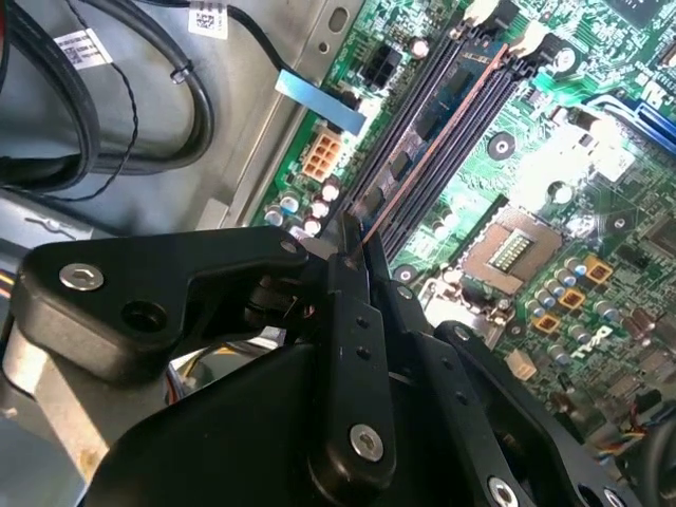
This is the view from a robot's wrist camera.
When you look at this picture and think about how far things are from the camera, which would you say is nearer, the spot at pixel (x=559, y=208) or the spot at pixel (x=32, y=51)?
The spot at pixel (x=32, y=51)
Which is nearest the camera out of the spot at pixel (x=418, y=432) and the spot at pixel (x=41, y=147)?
The spot at pixel (x=418, y=432)
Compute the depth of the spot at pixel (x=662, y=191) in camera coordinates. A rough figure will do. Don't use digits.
One hundred ninety-four millimetres
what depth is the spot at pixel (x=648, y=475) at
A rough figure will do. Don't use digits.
One hundred ninety-five millimetres
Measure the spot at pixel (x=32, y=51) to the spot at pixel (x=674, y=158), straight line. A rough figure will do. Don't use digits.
Two hundred fifty-nine millimetres
